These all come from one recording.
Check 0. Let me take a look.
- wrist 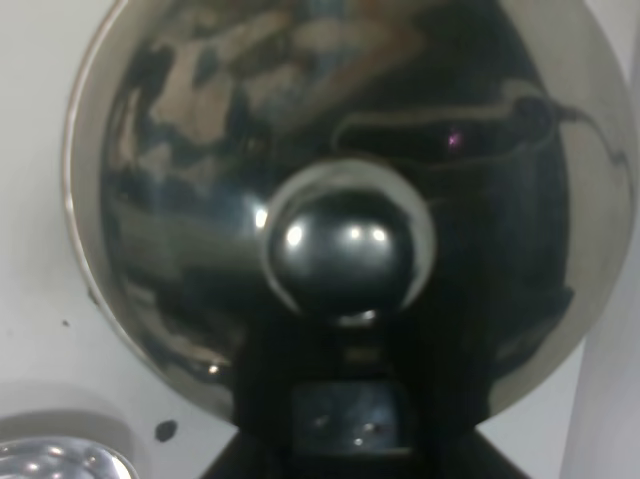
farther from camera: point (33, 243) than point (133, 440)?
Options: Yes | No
No
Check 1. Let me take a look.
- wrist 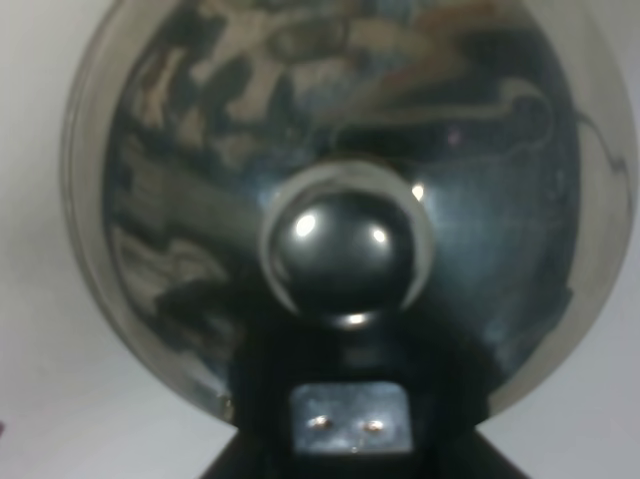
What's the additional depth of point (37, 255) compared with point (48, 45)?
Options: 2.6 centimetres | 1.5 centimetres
2.6 centimetres
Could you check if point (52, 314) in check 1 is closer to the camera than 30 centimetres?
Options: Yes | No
Yes
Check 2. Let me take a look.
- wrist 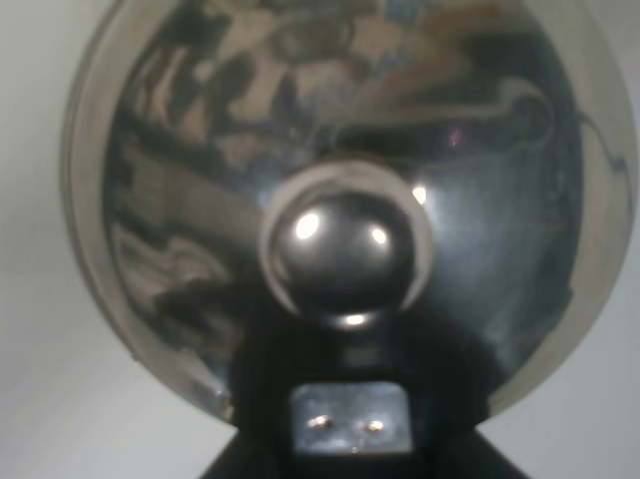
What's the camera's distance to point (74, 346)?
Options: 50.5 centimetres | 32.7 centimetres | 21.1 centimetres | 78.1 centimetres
21.1 centimetres
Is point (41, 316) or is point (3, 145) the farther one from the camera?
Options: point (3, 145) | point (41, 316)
point (41, 316)
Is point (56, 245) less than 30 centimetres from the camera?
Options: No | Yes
Yes
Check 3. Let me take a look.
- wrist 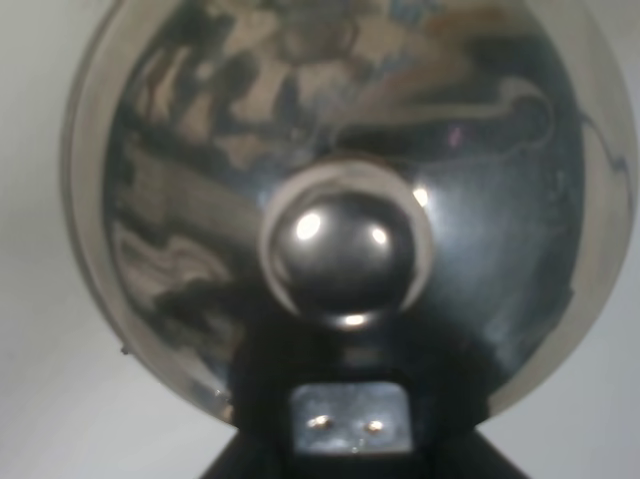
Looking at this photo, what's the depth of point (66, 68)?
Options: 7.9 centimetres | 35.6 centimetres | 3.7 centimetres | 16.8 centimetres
16.8 centimetres
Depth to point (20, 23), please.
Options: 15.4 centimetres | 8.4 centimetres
15.4 centimetres
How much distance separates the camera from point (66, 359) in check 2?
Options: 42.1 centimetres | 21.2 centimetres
21.2 centimetres
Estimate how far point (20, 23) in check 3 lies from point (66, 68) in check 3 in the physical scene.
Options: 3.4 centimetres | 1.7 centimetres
1.7 centimetres
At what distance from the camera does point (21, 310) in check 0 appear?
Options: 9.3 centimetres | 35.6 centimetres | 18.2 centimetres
18.2 centimetres
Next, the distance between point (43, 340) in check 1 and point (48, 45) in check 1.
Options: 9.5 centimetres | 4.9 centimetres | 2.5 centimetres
9.5 centimetres
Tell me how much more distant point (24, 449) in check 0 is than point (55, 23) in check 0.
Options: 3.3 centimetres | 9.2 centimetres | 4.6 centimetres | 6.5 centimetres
4.6 centimetres
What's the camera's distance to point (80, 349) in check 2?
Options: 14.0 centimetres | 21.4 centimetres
21.4 centimetres
